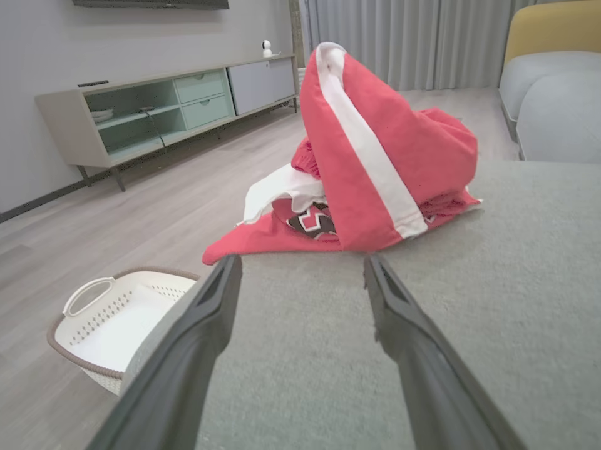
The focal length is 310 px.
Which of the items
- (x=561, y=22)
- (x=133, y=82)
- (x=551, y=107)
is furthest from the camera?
(x=561, y=22)

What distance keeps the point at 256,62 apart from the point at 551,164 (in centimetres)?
234.9

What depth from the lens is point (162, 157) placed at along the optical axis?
6.970 ft

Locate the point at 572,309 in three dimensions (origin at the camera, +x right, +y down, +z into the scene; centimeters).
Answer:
(17.6, 5.4, 18.9)

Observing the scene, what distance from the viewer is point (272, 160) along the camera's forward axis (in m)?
1.773

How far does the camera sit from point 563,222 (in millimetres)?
262

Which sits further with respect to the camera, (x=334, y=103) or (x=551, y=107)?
(x=551, y=107)

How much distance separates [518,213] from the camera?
11.21 inches

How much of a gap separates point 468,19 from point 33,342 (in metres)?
3.920

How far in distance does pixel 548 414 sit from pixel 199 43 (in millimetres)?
2690

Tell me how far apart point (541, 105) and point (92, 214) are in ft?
6.058

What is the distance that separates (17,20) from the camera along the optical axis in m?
1.353

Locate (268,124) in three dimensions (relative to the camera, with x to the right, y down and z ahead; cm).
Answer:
(-26.7, -85.9, 266.1)

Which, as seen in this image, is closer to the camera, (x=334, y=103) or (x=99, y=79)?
(x=334, y=103)

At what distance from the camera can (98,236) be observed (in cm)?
118.9

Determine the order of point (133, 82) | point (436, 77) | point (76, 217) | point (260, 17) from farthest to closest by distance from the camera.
1. point (436, 77)
2. point (260, 17)
3. point (133, 82)
4. point (76, 217)

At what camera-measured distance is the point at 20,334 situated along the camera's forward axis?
29.56 inches

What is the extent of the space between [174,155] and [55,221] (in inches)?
35.97

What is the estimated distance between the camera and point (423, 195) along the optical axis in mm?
250

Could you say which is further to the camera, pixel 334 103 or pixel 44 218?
pixel 44 218

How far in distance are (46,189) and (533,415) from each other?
2.053 m

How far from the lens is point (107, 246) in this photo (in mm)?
1117

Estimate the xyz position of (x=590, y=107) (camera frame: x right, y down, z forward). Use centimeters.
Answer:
(71.0, -28.9, 72.8)
